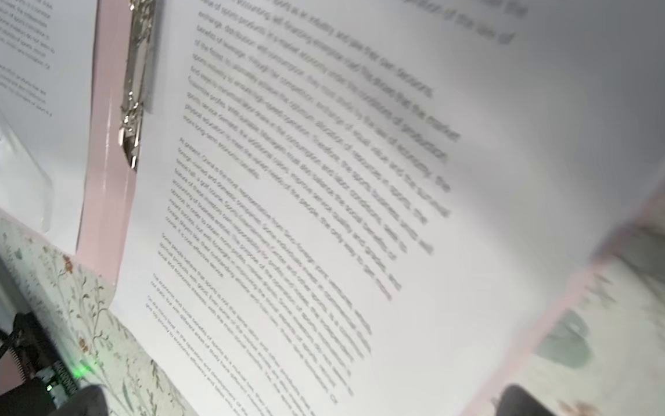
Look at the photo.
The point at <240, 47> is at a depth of 169 millimetres.
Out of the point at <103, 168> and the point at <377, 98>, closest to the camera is the point at <377, 98>.
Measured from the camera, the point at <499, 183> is 127 millimetres away.
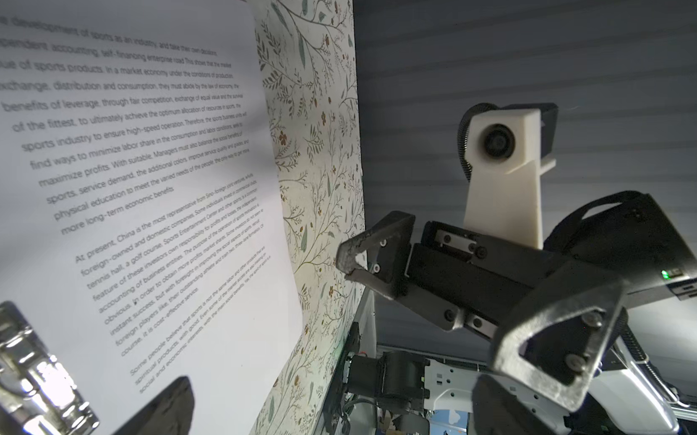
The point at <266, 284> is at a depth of 270 millimetres.
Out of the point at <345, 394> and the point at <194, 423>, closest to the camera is the point at <194, 423>.
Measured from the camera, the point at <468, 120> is 194 millimetres away.
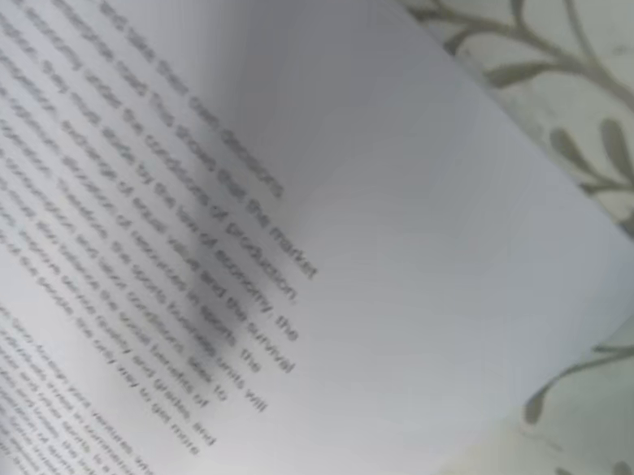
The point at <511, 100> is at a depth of 77 millimetres.
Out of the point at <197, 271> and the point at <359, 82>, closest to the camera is the point at <359, 82>.
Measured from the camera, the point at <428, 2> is 80 millimetres away.
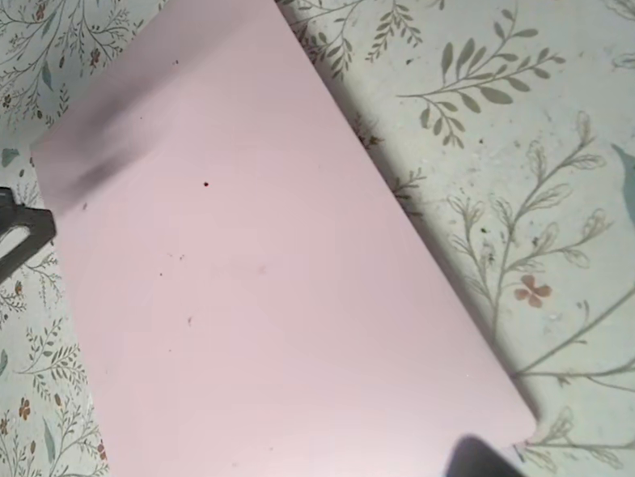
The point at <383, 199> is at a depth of 288 millimetres.
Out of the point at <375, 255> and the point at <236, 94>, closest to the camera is the point at <375, 255>.
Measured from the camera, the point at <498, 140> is 264 millimetres away.
